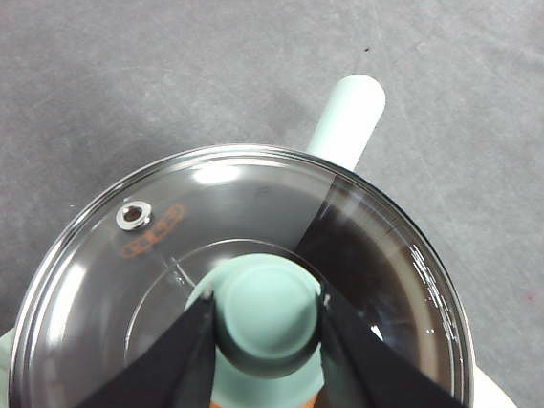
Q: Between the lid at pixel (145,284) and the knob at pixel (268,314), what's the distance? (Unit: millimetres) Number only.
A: 83
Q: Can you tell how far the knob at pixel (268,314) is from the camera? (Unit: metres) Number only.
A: 0.109
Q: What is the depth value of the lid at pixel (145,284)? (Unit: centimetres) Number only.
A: 17.5
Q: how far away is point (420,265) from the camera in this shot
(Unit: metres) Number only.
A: 0.168
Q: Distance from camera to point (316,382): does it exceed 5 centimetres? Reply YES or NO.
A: YES
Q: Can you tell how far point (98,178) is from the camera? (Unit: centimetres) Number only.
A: 33.2
